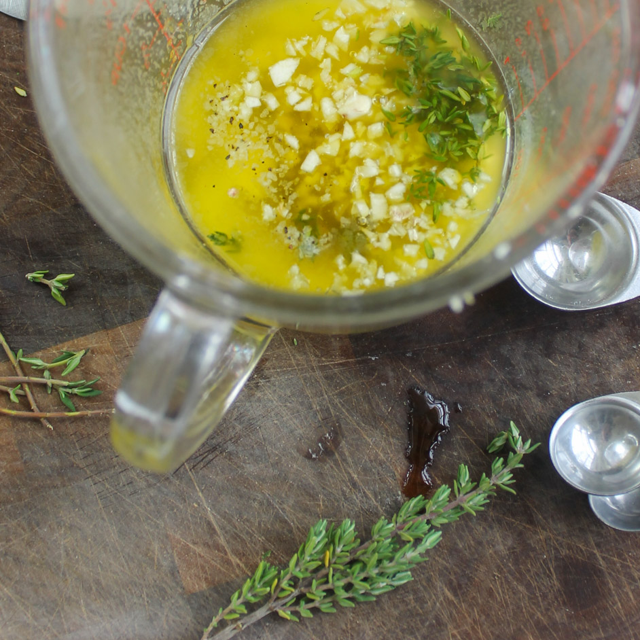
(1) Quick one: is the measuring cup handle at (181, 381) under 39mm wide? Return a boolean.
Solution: True
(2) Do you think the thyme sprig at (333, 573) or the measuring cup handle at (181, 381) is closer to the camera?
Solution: The measuring cup handle
